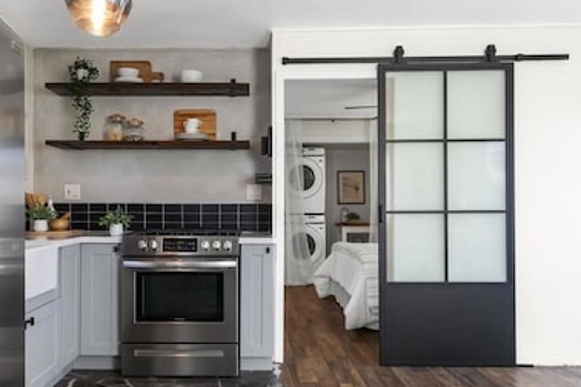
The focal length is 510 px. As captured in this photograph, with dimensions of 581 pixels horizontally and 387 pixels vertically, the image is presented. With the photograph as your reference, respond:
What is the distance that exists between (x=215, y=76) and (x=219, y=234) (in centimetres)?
139

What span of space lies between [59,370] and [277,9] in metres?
2.56

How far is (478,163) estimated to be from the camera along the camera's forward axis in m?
3.64

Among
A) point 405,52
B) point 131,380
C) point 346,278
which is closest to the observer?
point 131,380

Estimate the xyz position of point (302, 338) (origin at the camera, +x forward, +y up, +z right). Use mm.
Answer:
(4146, -1182, 82)

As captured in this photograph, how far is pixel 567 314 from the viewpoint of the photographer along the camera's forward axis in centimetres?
365

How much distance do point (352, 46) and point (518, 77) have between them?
1.15 meters

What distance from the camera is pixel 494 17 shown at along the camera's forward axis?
3490 millimetres

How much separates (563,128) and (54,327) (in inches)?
139

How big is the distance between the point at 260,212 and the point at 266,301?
908 millimetres

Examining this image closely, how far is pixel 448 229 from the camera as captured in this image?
11.9 feet

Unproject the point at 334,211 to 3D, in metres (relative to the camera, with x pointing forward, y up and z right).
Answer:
(8.16, -0.28, 0.67)

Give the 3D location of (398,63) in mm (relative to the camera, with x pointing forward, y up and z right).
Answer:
(3579, 887, 727)

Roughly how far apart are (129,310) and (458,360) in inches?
86.8

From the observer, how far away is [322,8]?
10.5 ft

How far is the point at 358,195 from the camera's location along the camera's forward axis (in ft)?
27.0

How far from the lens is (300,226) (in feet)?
22.8

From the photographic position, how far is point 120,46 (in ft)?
12.5

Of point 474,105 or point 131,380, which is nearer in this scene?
point 131,380

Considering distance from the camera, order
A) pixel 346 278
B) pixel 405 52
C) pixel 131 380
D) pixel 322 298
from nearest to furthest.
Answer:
pixel 131 380
pixel 405 52
pixel 346 278
pixel 322 298

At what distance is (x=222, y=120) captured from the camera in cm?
393

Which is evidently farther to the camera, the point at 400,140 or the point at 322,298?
the point at 322,298

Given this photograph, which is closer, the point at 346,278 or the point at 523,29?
the point at 523,29
